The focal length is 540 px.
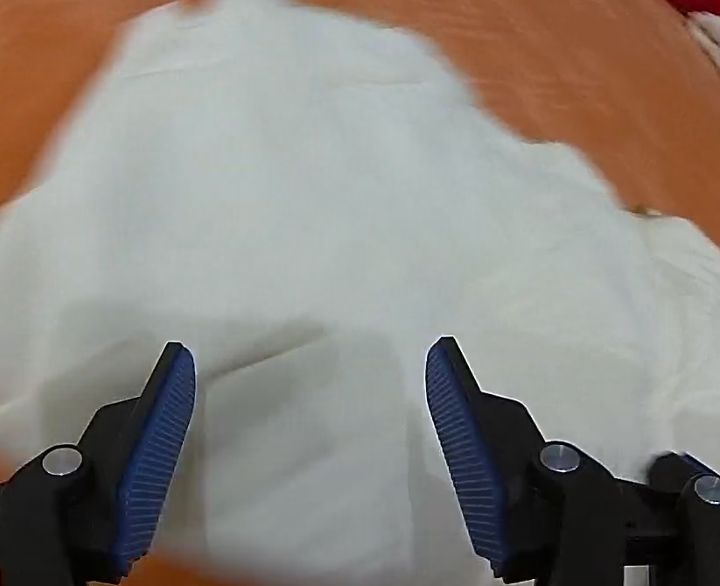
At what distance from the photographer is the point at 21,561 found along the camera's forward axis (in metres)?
0.053

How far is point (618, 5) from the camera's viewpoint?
0.737 meters

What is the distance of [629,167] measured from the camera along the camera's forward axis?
44.7 cm

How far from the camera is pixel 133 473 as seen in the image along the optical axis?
7.6 cm

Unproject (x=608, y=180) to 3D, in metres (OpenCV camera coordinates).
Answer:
(0.212, -0.089, 0.417)

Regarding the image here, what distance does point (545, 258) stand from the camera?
24.3 cm

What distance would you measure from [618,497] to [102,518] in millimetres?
75

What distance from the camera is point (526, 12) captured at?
1.679ft

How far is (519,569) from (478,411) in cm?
3.3

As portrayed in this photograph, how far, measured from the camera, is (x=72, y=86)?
0.218m

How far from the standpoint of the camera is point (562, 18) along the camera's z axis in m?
0.558

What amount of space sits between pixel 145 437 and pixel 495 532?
2.30 inches

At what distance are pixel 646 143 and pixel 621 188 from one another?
12.4 centimetres

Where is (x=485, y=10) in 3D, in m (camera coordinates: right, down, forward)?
(0.128, -0.268, 0.465)

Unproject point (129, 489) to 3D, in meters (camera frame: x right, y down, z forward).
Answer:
(-0.034, 0.031, 0.074)

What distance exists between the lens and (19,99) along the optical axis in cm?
20.0
